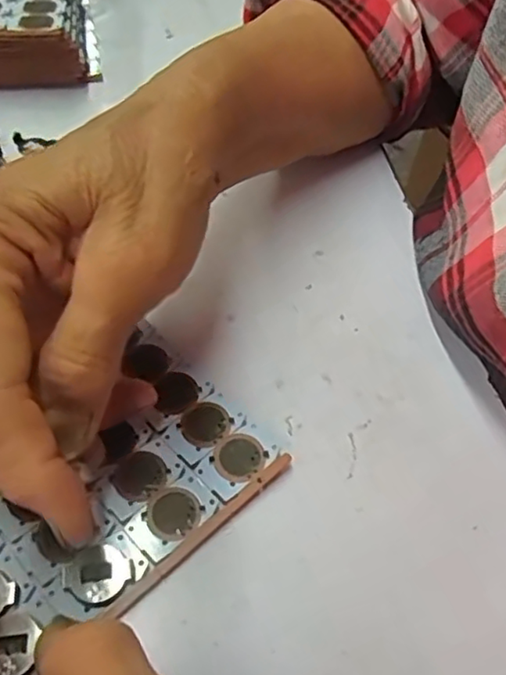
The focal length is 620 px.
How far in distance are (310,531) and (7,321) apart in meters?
0.120

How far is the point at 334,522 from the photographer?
21.3 centimetres

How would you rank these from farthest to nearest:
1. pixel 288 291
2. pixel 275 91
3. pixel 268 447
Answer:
pixel 288 291, pixel 275 91, pixel 268 447

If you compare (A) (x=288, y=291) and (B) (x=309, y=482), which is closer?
(B) (x=309, y=482)

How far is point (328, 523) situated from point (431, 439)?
53mm

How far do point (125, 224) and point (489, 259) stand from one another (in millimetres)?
136

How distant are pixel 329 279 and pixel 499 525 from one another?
125 millimetres

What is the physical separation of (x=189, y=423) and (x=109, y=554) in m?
0.055

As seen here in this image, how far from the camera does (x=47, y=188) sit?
0.553 ft

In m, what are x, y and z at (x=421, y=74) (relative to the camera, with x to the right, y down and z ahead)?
(0.084, -0.130, 0.306)

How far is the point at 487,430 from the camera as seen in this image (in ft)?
0.781

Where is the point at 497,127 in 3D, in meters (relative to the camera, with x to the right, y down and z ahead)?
(0.094, -0.081, 0.239)

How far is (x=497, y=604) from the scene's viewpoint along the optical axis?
0.200 metres

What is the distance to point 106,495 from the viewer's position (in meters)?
0.210

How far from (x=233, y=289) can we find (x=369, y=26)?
0.460 feet

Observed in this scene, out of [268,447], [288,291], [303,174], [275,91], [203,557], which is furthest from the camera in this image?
[303,174]

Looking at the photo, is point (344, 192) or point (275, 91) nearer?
point (275, 91)

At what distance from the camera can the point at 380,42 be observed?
0.942 ft

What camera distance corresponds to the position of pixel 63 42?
33.5 centimetres

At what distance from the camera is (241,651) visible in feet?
0.615

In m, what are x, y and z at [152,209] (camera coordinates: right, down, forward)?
(-0.029, -0.037, 0.175)

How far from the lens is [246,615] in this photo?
0.194 metres
